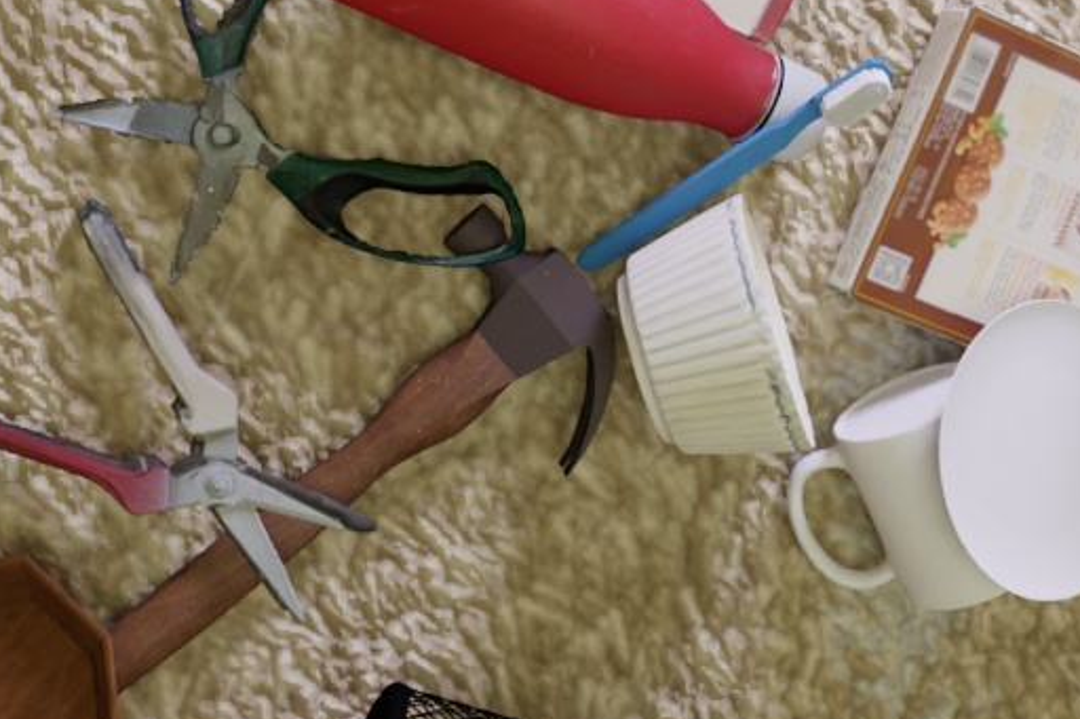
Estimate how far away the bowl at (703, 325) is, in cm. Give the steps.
Opposite edges: (715, 204), (791, 454)
True span ~ 11.4 cm
Apparent span = sqrt((791 - 715)**2 + (454 - 204)**2) = 261 px
Focal length ~ 1940 px
Distance = focal length * true span / apparent span = 1940 * 11.4 / 261 = 84.7 cm
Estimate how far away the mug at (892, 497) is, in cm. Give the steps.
Opposite edges: (906, 374), (956, 610)
True span ~ 11.2 cm
Apparent span = sqrt((956 - 906)**2 + (610 - 374)**2) = 241 px
Distance = focal length * true span / apparent span = 1940 * 11.2 / 241 = 90.2 cm
